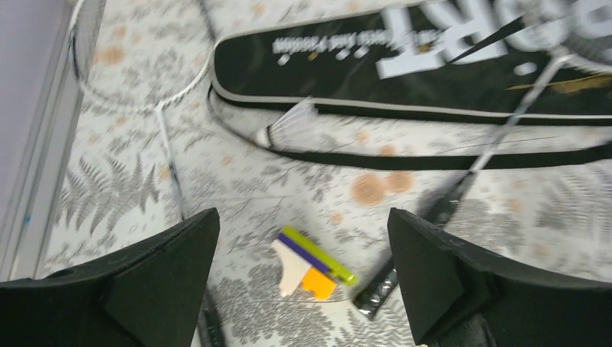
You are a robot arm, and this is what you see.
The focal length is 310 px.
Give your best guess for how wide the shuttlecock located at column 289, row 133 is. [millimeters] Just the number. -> 43
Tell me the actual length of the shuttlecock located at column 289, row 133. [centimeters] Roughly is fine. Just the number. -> 7
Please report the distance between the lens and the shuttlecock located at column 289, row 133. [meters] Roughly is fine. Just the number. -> 0.36
